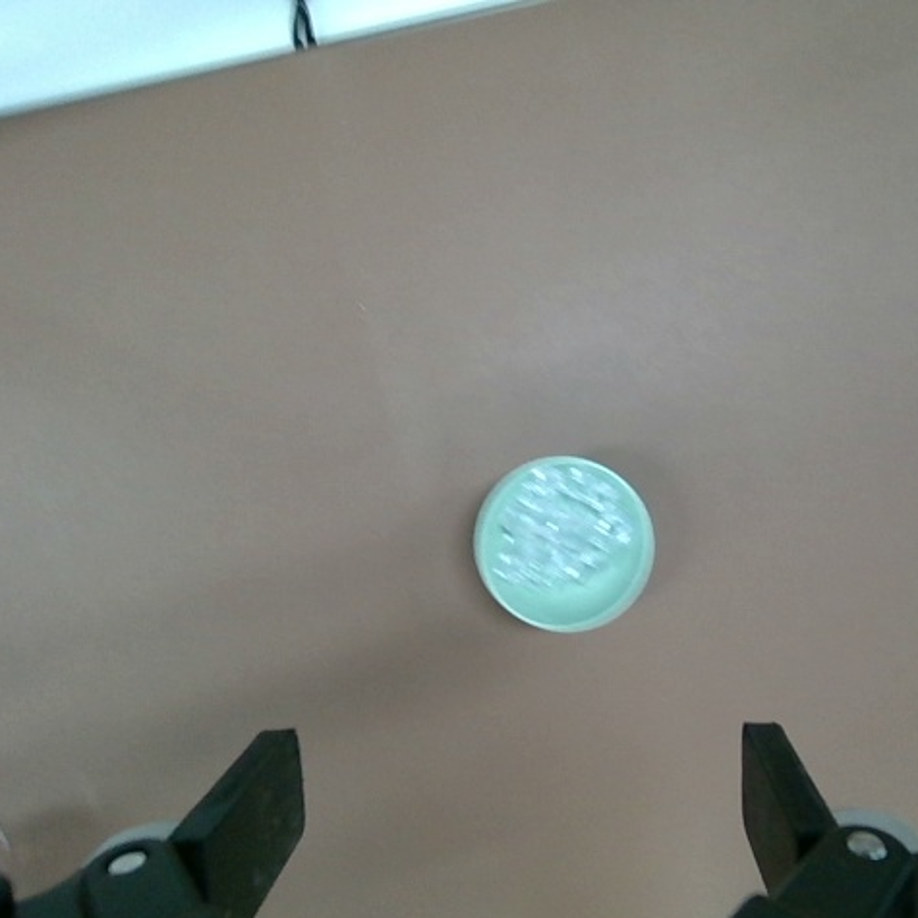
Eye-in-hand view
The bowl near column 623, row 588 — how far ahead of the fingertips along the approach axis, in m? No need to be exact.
Roughly 0.42 m
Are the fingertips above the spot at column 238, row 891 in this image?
Yes
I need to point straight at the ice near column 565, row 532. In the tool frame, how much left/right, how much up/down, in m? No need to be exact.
0.01 m to the right; 0.04 m down
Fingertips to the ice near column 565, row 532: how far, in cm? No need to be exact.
Roughly 44 cm
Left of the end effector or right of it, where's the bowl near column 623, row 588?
Right
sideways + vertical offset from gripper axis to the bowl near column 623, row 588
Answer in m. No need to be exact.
0.05 m to the right; 0.09 m down
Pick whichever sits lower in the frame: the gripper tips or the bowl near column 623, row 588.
The gripper tips
